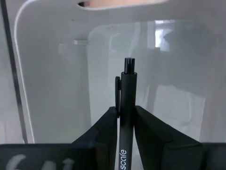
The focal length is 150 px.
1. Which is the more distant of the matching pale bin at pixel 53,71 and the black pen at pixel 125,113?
The matching pale bin.
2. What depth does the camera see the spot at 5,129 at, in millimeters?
1921 millimeters.
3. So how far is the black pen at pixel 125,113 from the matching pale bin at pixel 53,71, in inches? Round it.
3 inches.
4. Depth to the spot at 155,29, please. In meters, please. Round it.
0.14 meters.
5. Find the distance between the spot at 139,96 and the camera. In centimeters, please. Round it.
17 centimeters.
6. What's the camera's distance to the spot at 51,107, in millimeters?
139 millimeters.
